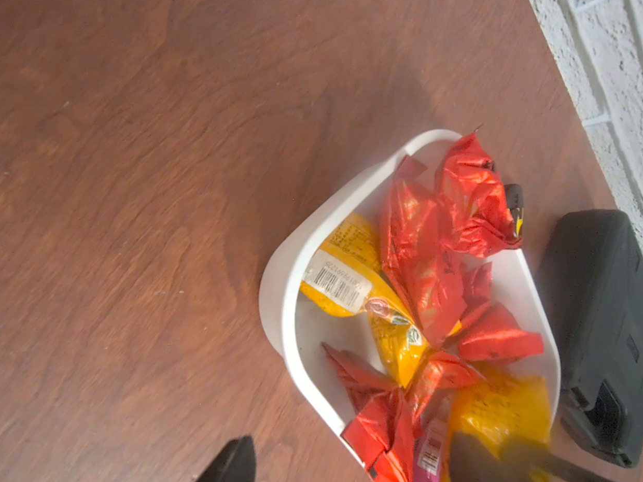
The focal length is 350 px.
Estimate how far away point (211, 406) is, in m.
0.19
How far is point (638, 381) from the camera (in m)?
0.39
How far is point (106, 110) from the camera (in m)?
0.16
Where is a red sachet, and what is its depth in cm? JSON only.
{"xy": [467, 182], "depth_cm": 18.5}
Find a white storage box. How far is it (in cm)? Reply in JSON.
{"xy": [284, 307], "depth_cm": 14.5}
